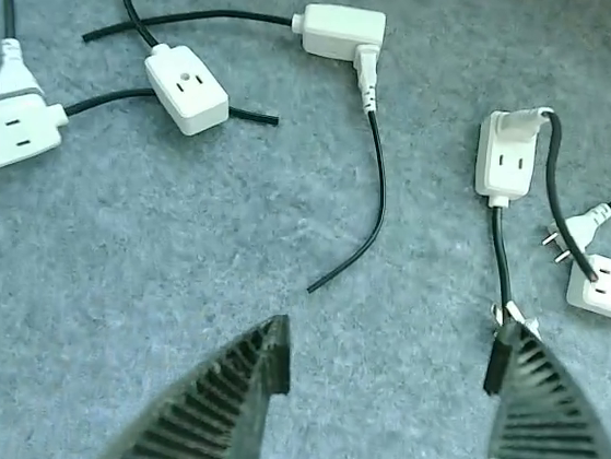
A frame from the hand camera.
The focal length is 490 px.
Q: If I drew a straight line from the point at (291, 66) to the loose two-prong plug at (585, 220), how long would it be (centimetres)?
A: about 20.4 centimetres
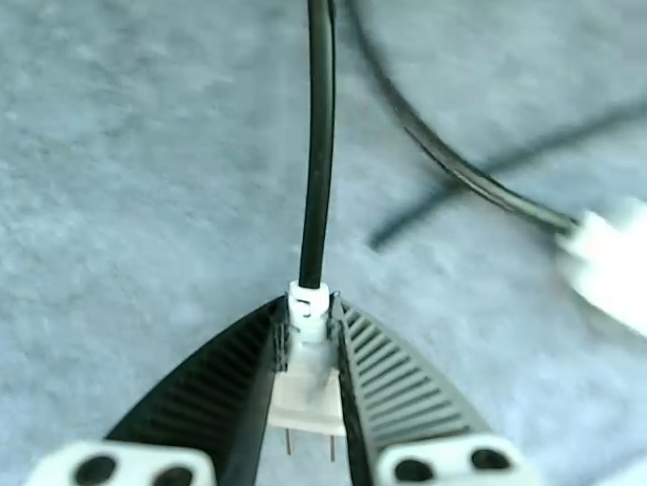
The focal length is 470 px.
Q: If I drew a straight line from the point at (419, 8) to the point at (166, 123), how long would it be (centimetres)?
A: about 6.7 centimetres
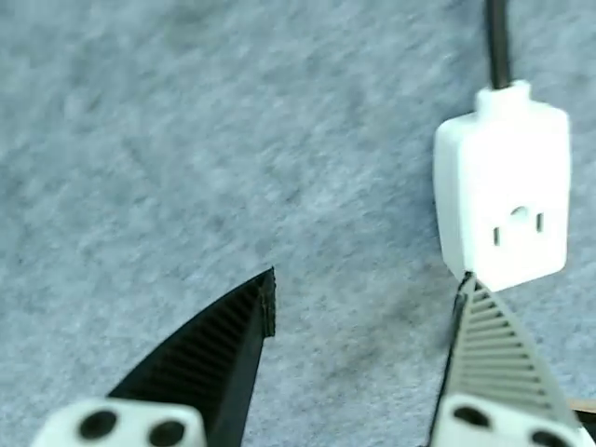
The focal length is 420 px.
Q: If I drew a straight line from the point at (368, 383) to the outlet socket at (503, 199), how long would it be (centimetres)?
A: about 10.5 centimetres
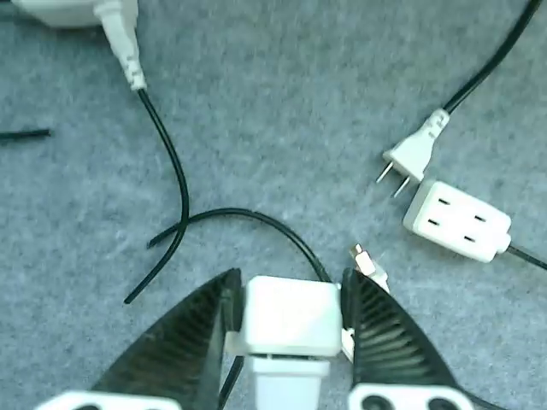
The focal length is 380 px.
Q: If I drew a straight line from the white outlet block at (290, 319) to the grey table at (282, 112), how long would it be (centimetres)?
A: about 12.7 centimetres
